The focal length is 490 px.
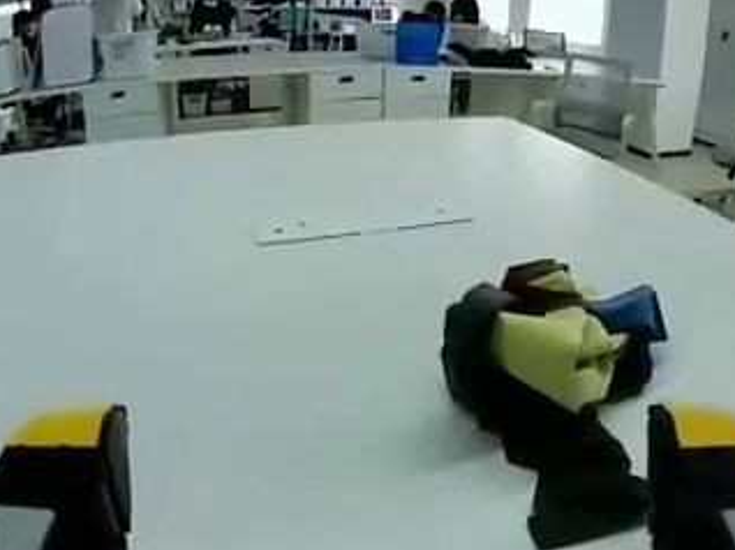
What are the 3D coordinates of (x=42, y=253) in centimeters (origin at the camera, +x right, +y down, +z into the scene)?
(-44.9, -1.5, 57.0)

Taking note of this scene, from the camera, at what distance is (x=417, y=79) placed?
2491 millimetres

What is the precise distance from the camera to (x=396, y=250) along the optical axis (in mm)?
588

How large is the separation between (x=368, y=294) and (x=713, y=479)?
44.3 cm

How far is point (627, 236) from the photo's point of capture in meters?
0.616

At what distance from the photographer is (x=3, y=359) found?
388mm

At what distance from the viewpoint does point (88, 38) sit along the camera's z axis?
6.115ft

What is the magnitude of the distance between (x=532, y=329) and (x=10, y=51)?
8.887 ft

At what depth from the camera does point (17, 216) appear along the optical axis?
2.173ft

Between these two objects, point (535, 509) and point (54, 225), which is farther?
point (54, 225)

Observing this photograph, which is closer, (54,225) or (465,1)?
(54,225)

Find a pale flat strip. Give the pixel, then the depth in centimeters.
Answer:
(366, 225), 64.6 centimeters

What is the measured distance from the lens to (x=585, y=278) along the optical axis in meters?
0.527

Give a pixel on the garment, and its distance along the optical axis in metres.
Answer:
(551, 366), 0.301 metres

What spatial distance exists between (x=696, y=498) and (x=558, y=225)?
63.2 centimetres

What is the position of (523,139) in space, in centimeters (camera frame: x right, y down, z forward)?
(36.5, -31.0, 107.0)

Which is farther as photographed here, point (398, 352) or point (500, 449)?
point (398, 352)

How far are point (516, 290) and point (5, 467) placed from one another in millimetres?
354

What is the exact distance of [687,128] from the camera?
12.261ft
